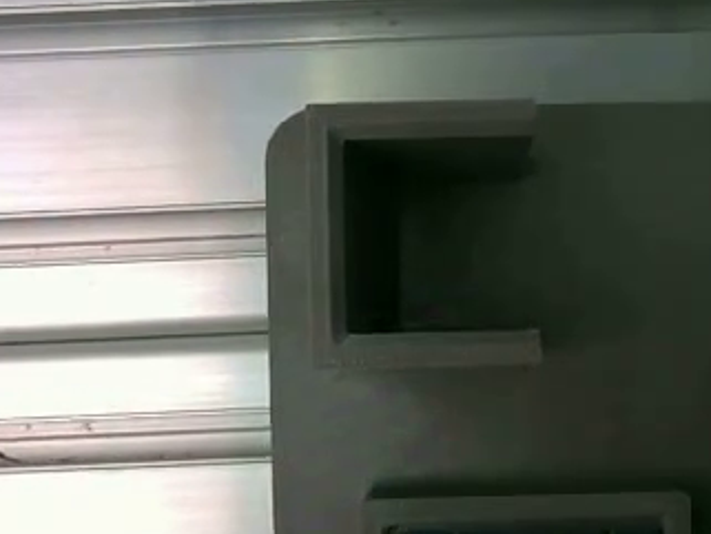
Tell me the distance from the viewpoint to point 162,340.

6.9 inches

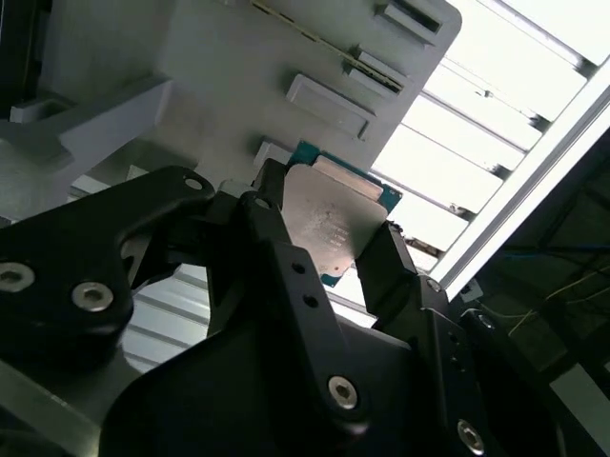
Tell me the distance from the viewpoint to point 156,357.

14.6 inches

